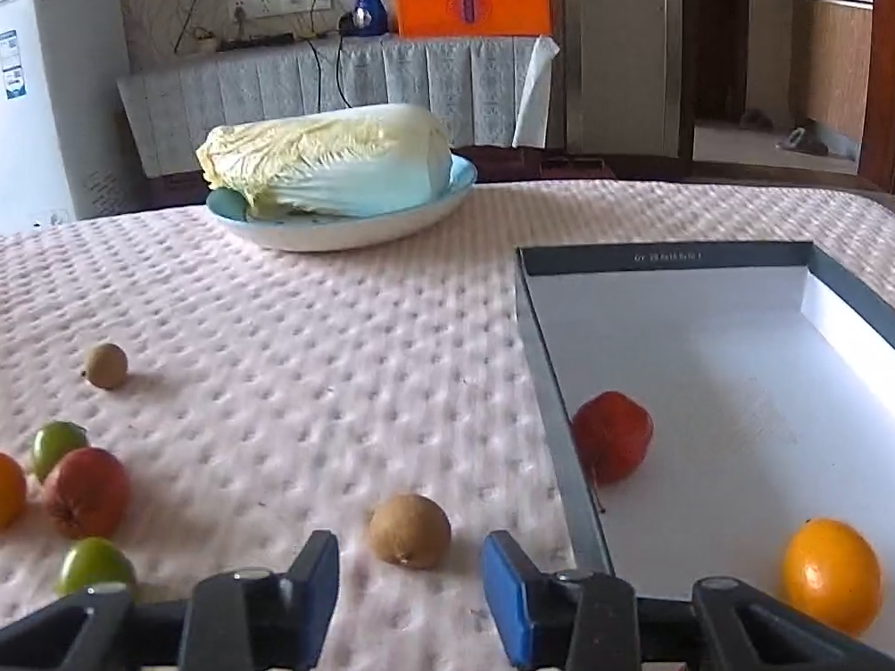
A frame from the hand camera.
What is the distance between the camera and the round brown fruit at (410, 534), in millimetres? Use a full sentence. The round brown fruit at (410, 534) sits 198 mm from the camera.
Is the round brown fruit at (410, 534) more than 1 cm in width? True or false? True
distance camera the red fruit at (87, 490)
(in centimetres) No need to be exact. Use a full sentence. Looking through the camera, the red fruit at (87, 490) is about 22 cm away.
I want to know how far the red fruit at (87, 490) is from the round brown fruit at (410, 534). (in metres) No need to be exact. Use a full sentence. The estimated distance from the round brown fruit at (410, 534) to the red fruit at (87, 490) is 0.12 m.
